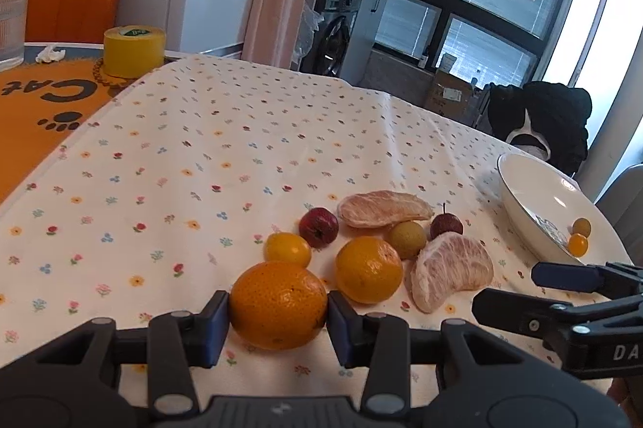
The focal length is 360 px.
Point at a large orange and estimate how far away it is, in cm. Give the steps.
Location: (279, 305)
Edges: (229, 306), (327, 306)
Span in pixels = 327 - 229 = 98 px
Physical span ≈ 3.8 cm
Distance = focal length · physical span / span in pixels = 360 · 3.8 / 98 = 14.0 cm
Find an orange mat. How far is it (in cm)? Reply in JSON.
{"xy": [12, 117], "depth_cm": 27.9}
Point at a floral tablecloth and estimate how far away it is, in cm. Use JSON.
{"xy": [235, 132], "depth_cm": 31.6}
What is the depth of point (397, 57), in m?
2.556
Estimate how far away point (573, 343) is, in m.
0.099
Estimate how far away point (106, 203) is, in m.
0.217
